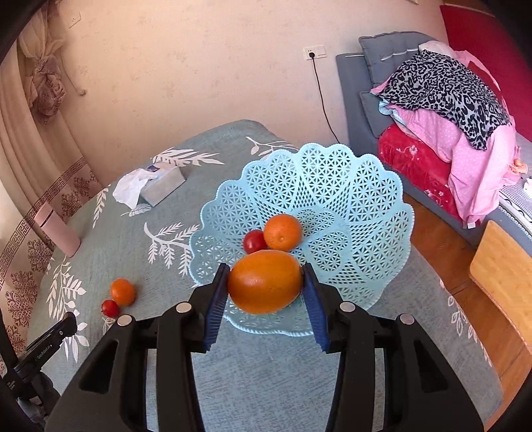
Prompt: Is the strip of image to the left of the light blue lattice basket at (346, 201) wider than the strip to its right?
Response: Yes

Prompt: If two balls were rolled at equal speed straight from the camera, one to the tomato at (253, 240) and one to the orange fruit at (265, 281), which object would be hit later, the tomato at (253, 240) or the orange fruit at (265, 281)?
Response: The tomato

